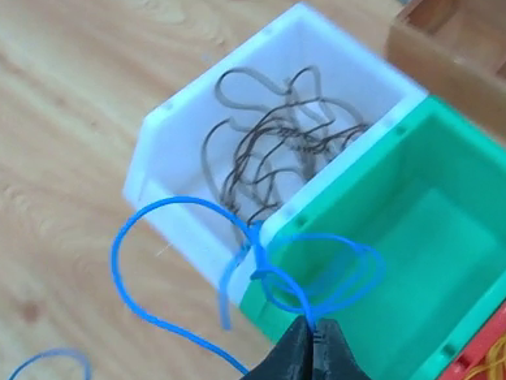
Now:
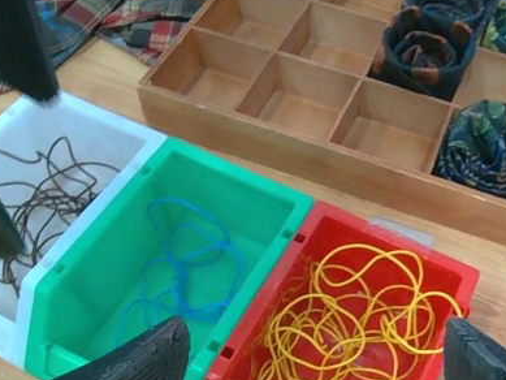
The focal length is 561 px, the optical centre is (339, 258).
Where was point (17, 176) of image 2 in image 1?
[257, 101]
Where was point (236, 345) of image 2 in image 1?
[472, 355]
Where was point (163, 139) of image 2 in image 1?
[422, 97]
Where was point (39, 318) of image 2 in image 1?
[269, 265]
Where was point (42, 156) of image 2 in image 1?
[286, 85]
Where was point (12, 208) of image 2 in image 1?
[242, 132]
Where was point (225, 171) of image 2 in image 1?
[487, 150]
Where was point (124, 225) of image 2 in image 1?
[365, 185]
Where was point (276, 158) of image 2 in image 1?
out of view
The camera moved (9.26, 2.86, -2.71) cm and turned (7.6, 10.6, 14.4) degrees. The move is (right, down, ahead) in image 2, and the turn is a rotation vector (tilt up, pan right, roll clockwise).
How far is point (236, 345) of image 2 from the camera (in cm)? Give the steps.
Match in image 1: (472, 355)
Lens distortion: small
Corrected for the turn = (472, 355) rotated by (-7.6, -10.6, -14.4) degrees = (398, 405)
Parallax in x = 398 - 236 = 162 px
Pixels from centre = 398 - 339 = 59 px
Depth = (focal length * move right - pixels from centre * move ahead) / parallax = (561 * 9.26 - 59 * (-2.71)) / 162 = (5194.86 - (-159.89)) / 162 = 5354.75 / 162 = 33.1 cm
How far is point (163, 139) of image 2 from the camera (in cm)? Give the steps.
Match in image 1: (422, 97)
Lens distortion: small
Corrected for the turn = (422, 97) rotated by (-7.6, -10.6, -14.4) degrees = (286, 173)
Parallax in x = 286 - 163 = 123 px
Pixels from centre = 286 - 339 = -53 px
Depth = (focal length * move right - pixels from centre * move ahead) / parallax = (561 * 9.26 - (-53) * (-2.71)) / 123 = (5194.86 - 143.63) / 123 = 5051.23 / 123 = 41.1 cm
